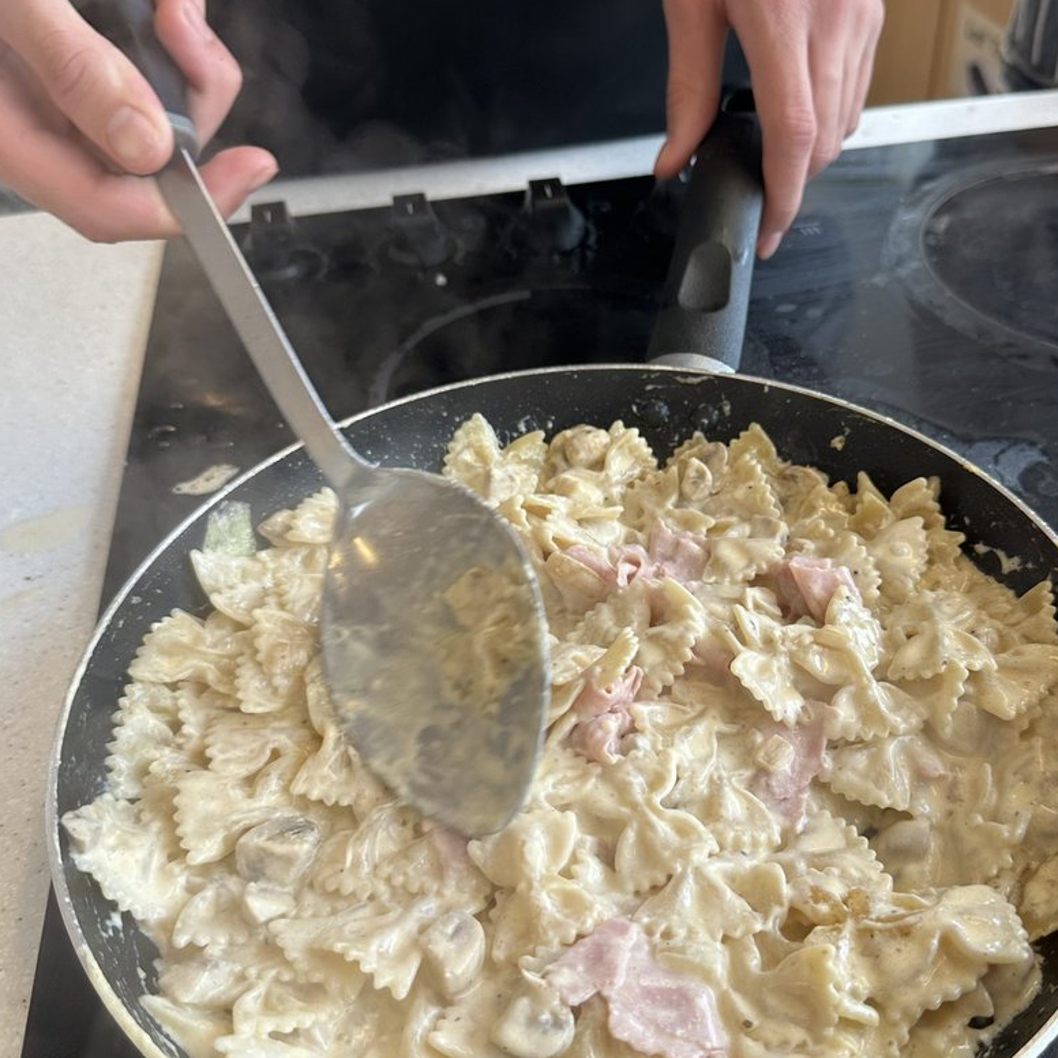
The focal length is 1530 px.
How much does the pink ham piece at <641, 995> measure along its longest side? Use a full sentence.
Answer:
Based on the photo, the length of the pink ham piece at <641, 995> is estimated at 1.8 inches.
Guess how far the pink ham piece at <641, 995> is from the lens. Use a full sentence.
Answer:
The pink ham piece at <641, 995> sits 14.8 inches from the camera.
